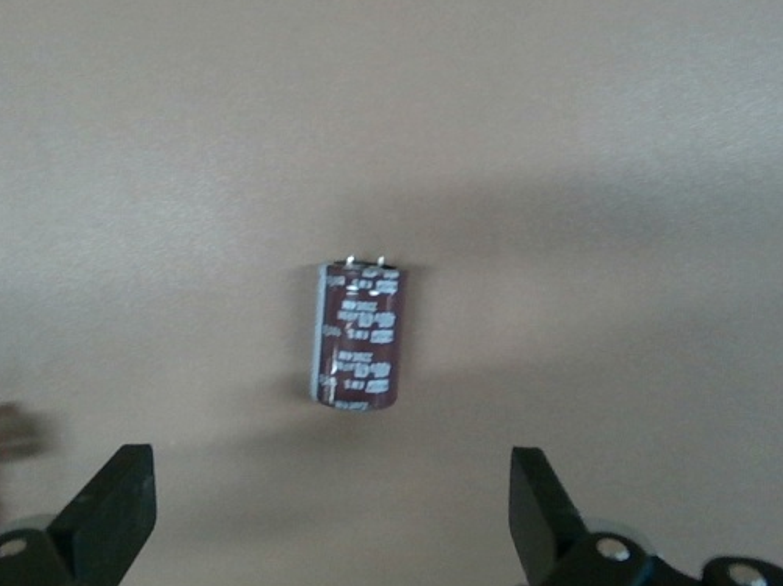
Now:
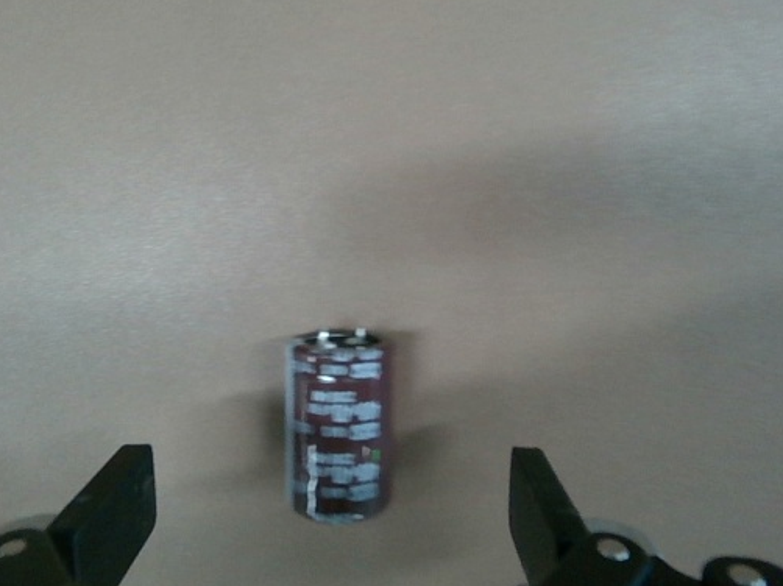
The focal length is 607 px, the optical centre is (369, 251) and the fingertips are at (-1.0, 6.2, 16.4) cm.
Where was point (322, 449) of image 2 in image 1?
[346, 348]
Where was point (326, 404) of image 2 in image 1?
[353, 311]
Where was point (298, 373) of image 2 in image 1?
[330, 286]
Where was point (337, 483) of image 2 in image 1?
[357, 377]
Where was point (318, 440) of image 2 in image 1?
[344, 341]
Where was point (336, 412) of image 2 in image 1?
[360, 318]
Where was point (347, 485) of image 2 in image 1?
[365, 379]
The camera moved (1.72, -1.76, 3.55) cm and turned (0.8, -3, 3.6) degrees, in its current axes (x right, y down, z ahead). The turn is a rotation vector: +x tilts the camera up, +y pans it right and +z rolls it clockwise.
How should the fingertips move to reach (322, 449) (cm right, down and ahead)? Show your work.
Match in image 1: (346, 348)
Lens distortion: small
With the camera's turn undone = (346, 348) rotated by (-0.8, 3, -3.6) degrees = (384, 357)
Shift in y = 357 - 449 = -92 px
Pixels from centre = 357 - 251 = 106 px
Depth = (focal length * move down - pixels from centre * move ahead) / shift = (607 * (-1.76) - 106 * 3.55) / (-92) = (-1068.32 - 376.3) / (-92) = -1444.62 / (-92) = 15.7 cm
Right of the camera = (x - centre x) * depth / focal length = (322 - 369) * 15.7 / 607 = -1.2 cm
Down from the camera = (y - centre y) * depth / focal length = (449 - 251) * 15.7 / 607 = 5.1 cm
From the fingertips = (right, down, depth) - fingertips = (-1.2, 5.1, 15.7) - (-1.0, 6.2, 16.4) = (-0.2, -1.1, -0.7) cm
Is that point where the fingertips would close? maybe
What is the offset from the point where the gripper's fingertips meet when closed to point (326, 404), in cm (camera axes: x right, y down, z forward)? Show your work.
Match in image 1: (353, 311)
Lens distortion: small
With the camera's turn undone = (353, 311) rotated by (-0.8, 3, -3.6) degrees = (389, 319)
Shift in y = 319 - 404 = -85 px
Pixels from centre = 319 - 251 = 68 px
Depth = (focal length * move down - pixels from centre * move ahead) / shift = (607 * (-1.76) - 68 * 3.55) / (-85) = (-1068.32 - 241.4) / (-85) = -1309.72 / (-85) = 15.4 cm
Right of the camera = (x - centre x) * depth / focal length = (326 - 369) * 15.4 / 607 = -1.1 cm
Down from the camera = (y - centre y) * depth / focal length = (404 - 251) * 15.4 / 607 = 3.9 cm
From the fingertips = (right, down, depth) - fingertips = (-1.1, 3.9, 15.4) - (-1.0, 6.2, 16.4) = (-0.1, -2.3, -1.0) cm
Is that point where the fingertips would close? no
